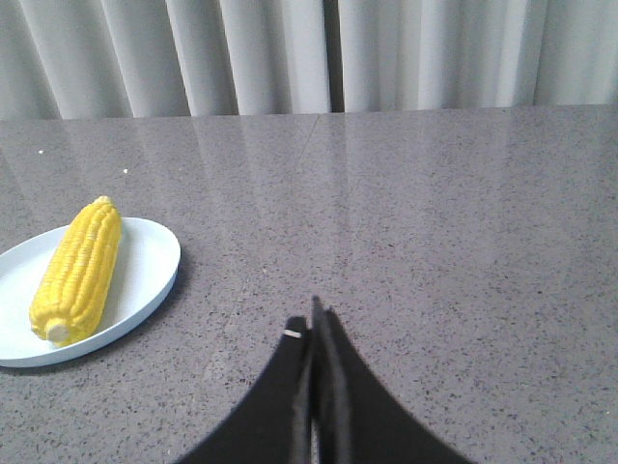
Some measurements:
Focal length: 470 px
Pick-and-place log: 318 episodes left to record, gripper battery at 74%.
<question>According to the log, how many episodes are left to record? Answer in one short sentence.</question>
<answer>There are 318 episodes left to record.</answer>
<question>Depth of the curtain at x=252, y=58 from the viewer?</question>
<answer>Around 75 cm.</answer>
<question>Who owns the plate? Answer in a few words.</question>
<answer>Can't tell from the photo</answer>
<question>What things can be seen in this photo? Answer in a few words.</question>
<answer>Toy corn, plate, speckled surface, pale vertical folds, dark gripper</answer>
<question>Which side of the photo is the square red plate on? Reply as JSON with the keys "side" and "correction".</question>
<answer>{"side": "left", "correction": "The plate is round and white, not square and red."}</answer>
